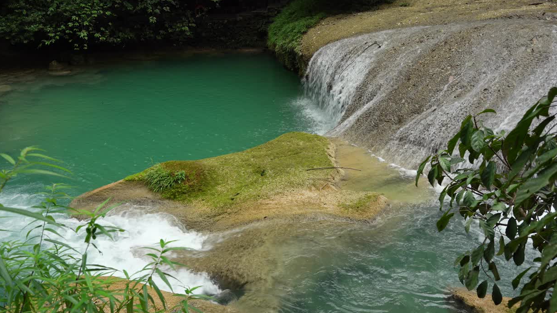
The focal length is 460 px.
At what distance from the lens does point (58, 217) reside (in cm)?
717

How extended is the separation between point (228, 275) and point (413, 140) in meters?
4.35

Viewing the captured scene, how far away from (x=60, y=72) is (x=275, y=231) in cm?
1294

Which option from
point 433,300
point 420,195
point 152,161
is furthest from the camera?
point 152,161

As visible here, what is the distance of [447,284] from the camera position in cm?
480

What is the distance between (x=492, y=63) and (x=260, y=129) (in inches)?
202

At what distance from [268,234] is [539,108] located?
4.18 meters

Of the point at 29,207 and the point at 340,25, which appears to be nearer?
the point at 29,207

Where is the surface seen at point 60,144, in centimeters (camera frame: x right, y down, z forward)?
(-487, -28, 1040)

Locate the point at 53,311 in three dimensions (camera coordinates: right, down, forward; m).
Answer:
(-1.09, 0.75, 2.24)

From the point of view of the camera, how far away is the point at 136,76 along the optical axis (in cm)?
1522

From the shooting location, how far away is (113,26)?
16379mm

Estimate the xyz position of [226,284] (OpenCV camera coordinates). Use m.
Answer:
(-0.56, 1.38, 4.96)

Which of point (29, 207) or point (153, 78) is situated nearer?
point (29, 207)

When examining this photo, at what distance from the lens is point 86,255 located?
97.5 inches

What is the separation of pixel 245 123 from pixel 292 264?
6.66 metres

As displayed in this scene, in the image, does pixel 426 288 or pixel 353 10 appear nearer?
pixel 426 288

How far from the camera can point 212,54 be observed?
57.2 ft

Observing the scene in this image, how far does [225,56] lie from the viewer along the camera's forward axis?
17089 mm

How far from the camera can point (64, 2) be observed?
15.4 m

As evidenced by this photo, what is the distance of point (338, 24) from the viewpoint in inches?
538

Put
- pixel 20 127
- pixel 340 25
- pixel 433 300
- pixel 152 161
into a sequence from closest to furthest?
pixel 433 300 → pixel 152 161 → pixel 20 127 → pixel 340 25

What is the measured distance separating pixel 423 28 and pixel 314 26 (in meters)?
4.01
